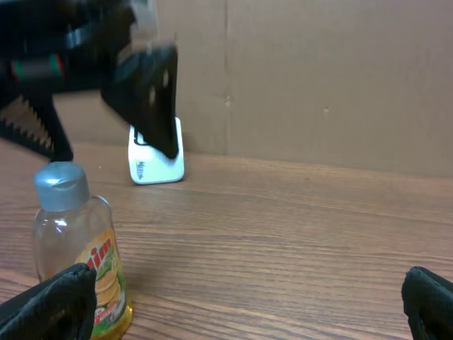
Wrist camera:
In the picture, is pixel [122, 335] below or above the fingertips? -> Below
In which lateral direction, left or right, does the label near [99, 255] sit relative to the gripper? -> Left
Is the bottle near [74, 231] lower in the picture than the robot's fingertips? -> No
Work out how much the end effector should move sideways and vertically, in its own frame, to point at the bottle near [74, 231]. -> Left 12.9 cm, down 5.8 cm
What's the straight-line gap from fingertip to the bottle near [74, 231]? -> Roughly 17.5 cm
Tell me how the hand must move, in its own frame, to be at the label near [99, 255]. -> Left 11.9 cm, down 8.4 cm, forward 10.9 cm
